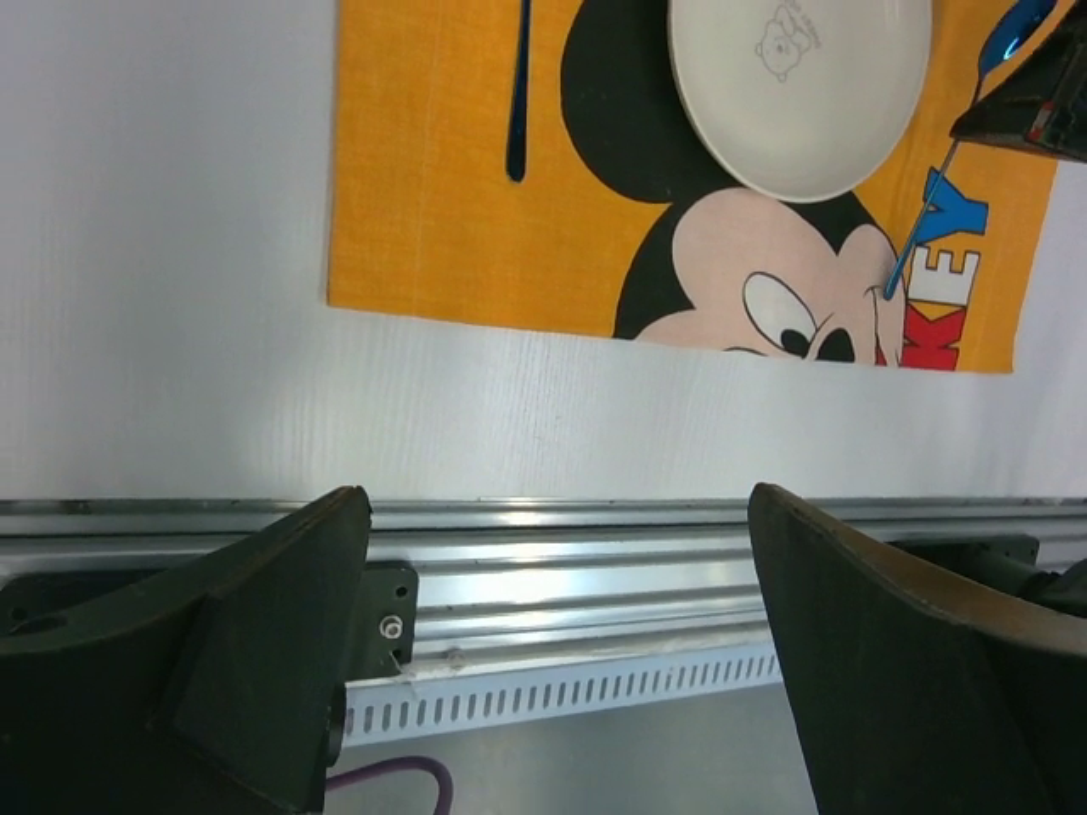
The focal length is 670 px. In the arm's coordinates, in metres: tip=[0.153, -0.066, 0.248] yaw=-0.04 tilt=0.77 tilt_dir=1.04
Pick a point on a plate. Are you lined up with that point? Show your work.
Plate: pixel (799, 85)
Going straight down, the gripper lands at: (380, 364)
Offset right in the image ≈ 0.274 m
Offset up in the image ≈ 0.167 m
Image right, in the arm's axes = (cos(yaw), sin(yaw)) = (cos(-0.04), sin(-0.04)) = (0.999, -0.040)
Image up, in the arm's axes = (-sin(yaw), cos(yaw)) = (0.040, 0.999)
Move = offset right * image right + offset up * image up = 0.274 * (0.999, -0.040) + 0.167 * (0.040, 0.999) = (0.280, 0.156) m
Goal = tip + move = (0.153, -0.066) + (0.280, 0.156) = (0.433, 0.090) m
Length of the move = sqrt(0.280^2 + 0.156^2) = 0.321 m
Lined up (within 0.02 m)? 0.321 >= 0.02, so no
